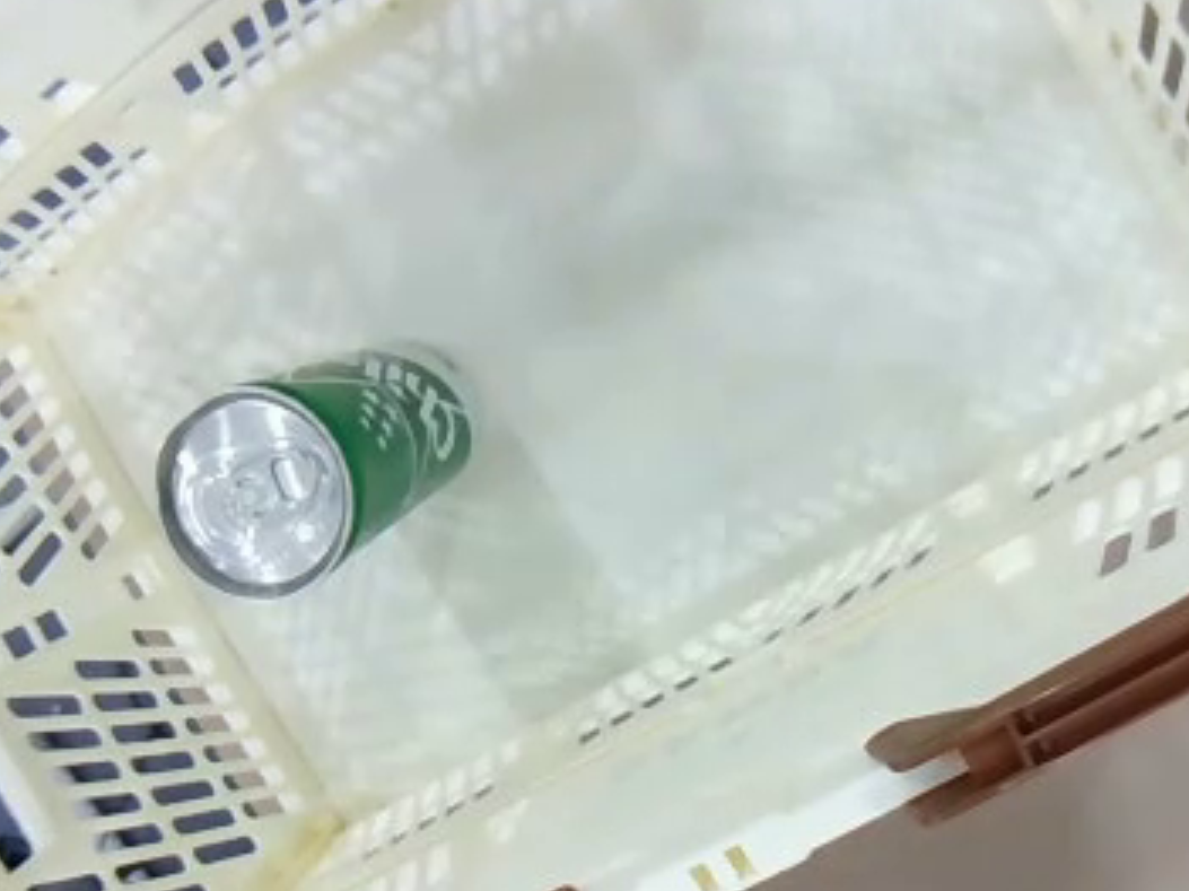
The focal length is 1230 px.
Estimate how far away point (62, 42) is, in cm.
25.8
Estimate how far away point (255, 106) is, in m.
0.378
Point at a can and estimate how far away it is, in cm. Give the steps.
Location: (306, 462)
Edges: (272, 380), (357, 550)
Size in pixels = √((357 − 272)² + (550 − 380)²) = 190 px
Actual size ≈ 4.5 cm
Depth = focal length × actual size / size in pixels = 1230 × 4.5 / 190 = 29.1 cm
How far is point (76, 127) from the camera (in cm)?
30.8
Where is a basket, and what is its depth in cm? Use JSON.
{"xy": [990, 242], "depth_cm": 36.5}
